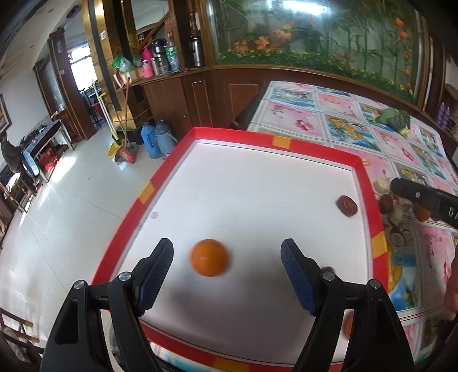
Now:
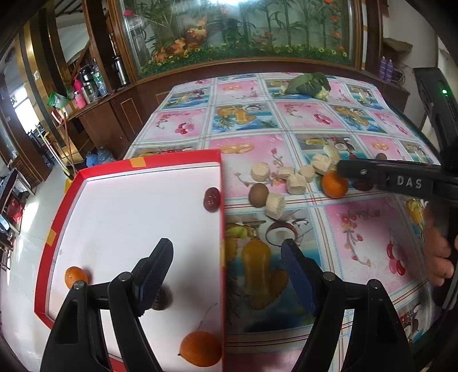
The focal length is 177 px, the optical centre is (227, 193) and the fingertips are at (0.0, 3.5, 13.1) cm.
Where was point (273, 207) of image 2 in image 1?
[400, 215]
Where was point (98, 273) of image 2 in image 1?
[238, 253]
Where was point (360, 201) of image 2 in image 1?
[433, 227]
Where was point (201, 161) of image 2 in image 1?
[342, 162]
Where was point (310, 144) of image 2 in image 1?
[404, 173]
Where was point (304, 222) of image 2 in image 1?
[408, 233]
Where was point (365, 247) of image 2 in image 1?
[434, 260]
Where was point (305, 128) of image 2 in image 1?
[399, 159]
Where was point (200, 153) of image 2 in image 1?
[343, 154]
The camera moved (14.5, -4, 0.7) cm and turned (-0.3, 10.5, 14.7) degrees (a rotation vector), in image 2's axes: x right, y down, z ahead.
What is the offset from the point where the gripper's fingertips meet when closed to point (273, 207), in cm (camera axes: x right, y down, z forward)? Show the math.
In image 1: (400, 215)
Lens distortion: too large to triangulate
Depth ≈ 17.3 cm
Right of the camera = (x - centre x) · depth / focal length = (273 - 227) · 17.3 / 177 = 4.5 cm
Down from the camera = (y - centre y) · depth / focal length = (207 - 193) · 17.3 / 177 = 1.4 cm
From the fingertips = (right, down, depth) - fingertips = (4.5, 1.4, 17.3) - (0.0, 3.5, 13.1) = (4.5, -2.1, 4.2) cm
Between the fingers? no
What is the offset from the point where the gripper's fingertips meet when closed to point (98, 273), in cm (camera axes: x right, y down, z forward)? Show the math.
In image 1: (238, 253)
Lens distortion: too large to triangulate
Depth ≈ 15.0 cm
Right of the camera ≈ -15.1 cm
Down from the camera ≈ 9.4 cm
From the fingertips = (right, down, depth) - fingertips = (-15.1, 9.4, 15.0) - (0.0, 3.5, 13.1) = (-15.1, 5.9, 1.9) cm
Between the fingers? no
